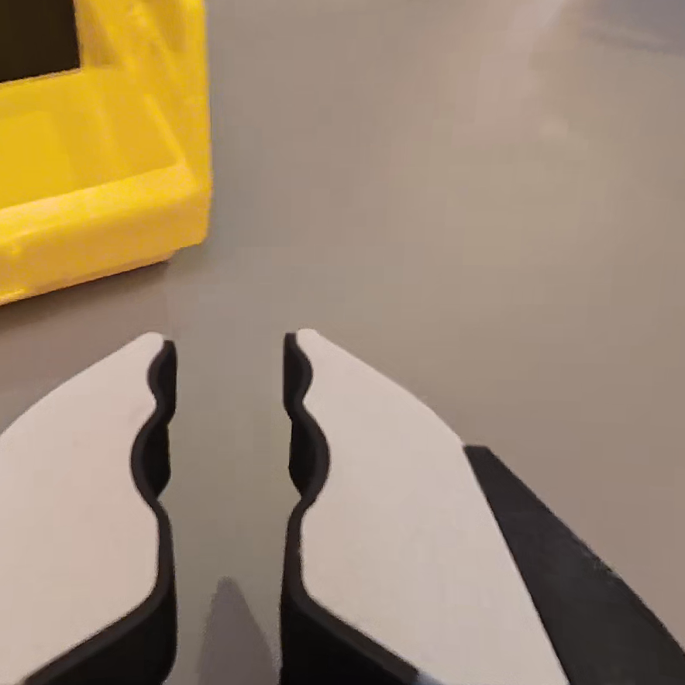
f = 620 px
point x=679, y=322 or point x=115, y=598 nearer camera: Point x=115, y=598
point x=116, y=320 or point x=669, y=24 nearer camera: Point x=116, y=320
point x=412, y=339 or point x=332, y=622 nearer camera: Point x=332, y=622
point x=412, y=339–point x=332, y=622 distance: 184mm
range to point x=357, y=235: 274mm
